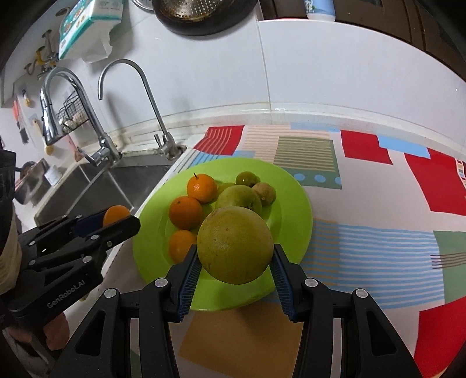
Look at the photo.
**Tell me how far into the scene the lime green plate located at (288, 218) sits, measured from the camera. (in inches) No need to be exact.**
Depth: 7 in.

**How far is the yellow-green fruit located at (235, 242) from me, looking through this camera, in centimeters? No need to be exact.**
Estimated at 9 cm.

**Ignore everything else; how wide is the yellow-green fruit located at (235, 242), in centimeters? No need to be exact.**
Around 4 cm across.

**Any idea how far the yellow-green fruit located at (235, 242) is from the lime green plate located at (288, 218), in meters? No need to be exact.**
My estimate is 0.12 m.

